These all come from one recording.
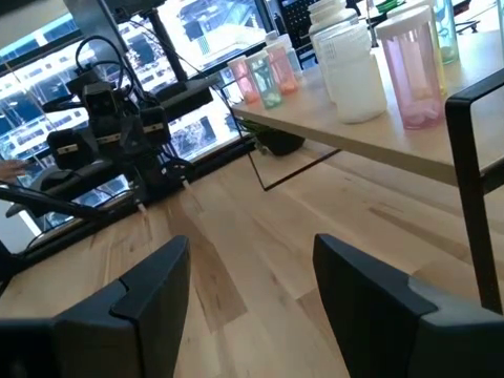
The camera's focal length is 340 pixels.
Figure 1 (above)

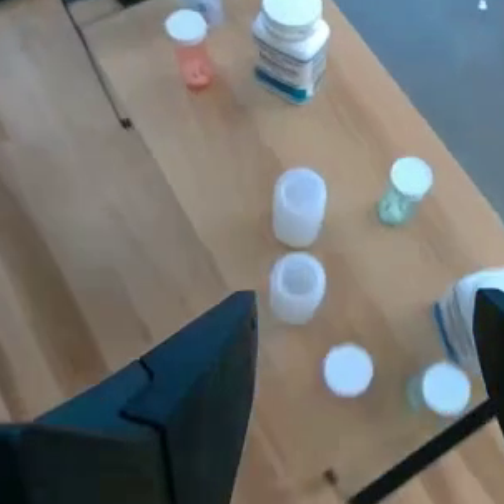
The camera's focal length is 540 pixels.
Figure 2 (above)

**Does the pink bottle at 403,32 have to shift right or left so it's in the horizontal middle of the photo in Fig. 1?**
left

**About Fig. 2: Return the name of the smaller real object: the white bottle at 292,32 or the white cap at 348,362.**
the white cap

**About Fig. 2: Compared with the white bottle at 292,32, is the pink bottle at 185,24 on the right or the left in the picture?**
left

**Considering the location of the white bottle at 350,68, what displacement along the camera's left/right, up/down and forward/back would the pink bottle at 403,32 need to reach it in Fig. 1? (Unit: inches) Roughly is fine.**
left: 0 in; down: 0 in; forward: 2 in

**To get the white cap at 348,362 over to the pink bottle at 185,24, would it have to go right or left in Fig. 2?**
left

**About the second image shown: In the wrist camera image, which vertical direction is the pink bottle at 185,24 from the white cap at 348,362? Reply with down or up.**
up

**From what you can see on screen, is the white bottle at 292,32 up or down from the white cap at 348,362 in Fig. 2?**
up

